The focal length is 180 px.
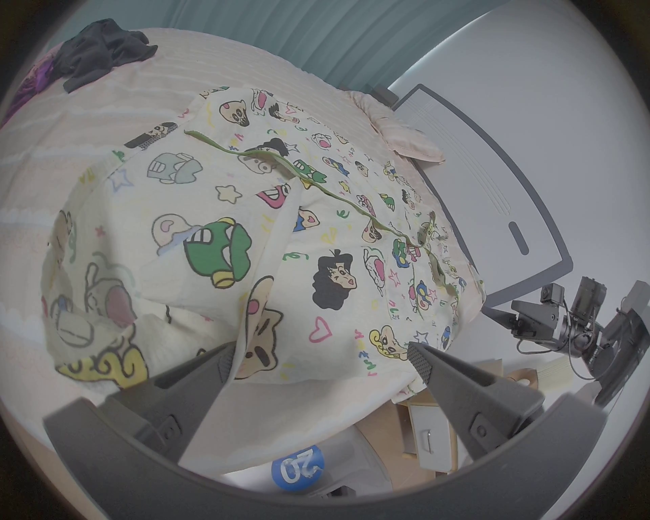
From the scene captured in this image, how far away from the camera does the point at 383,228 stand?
0.842 ft

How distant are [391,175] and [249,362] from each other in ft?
1.553

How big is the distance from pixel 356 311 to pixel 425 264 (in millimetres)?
206

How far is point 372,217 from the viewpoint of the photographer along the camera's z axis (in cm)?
24.4

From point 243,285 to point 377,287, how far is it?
0.466 feet

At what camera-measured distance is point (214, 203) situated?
117 mm

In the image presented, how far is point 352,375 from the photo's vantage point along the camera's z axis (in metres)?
0.130

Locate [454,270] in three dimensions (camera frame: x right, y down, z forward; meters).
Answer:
(0.348, 0.027, 0.403)

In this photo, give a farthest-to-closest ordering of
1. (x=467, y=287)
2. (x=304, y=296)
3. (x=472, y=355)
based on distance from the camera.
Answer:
(x=472, y=355) > (x=467, y=287) > (x=304, y=296)

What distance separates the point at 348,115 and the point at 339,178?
0.550 meters

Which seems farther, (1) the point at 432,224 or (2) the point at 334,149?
(1) the point at 432,224

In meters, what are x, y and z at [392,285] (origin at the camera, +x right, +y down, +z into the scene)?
(0.085, 0.032, 0.211)

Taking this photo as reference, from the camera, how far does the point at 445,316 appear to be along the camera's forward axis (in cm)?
26.4

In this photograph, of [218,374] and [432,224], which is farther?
[432,224]

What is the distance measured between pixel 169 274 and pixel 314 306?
0.101m

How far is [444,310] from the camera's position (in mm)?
269

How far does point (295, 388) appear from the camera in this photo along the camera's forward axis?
102 millimetres

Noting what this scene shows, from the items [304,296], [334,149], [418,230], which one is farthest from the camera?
[418,230]

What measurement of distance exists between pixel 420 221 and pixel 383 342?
0.334 m

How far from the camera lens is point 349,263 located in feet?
0.581

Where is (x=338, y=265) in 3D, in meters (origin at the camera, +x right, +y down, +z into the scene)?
(0.014, 0.005, 0.168)

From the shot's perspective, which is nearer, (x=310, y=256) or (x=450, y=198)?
(x=310, y=256)

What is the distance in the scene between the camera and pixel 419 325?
215 mm
